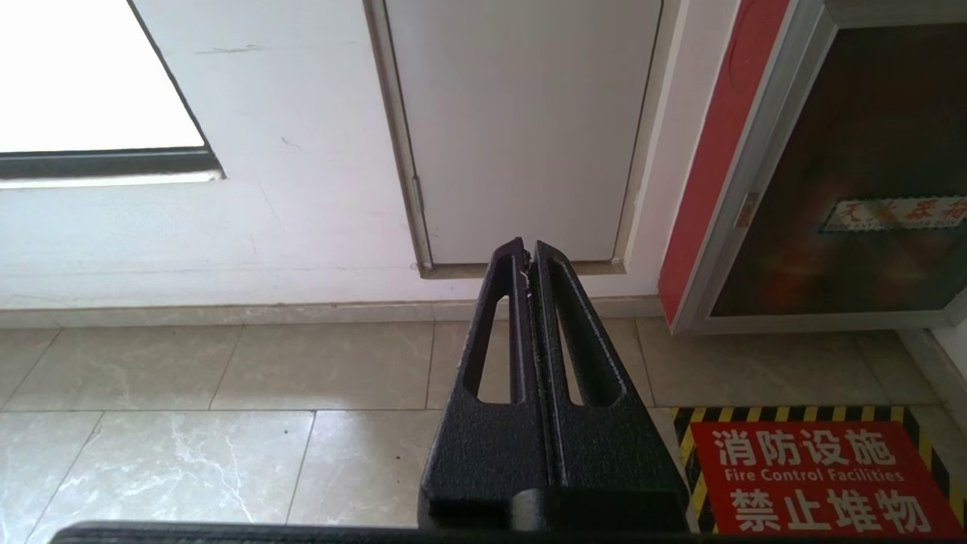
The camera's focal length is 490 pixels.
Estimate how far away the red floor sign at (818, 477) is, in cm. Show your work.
Actual size ≈ 50.7 cm
Endpoints: (704, 476), (932, 479)
Size in the image = √((932 - 704)² + (479 - 476)²) = 228 px
Distance from the camera = focal length · actual size / size in the image = 490 · 50.7 / 228 = 109.0 cm
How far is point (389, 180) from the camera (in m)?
1.138
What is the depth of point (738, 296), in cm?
113.7
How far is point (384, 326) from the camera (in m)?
1.469
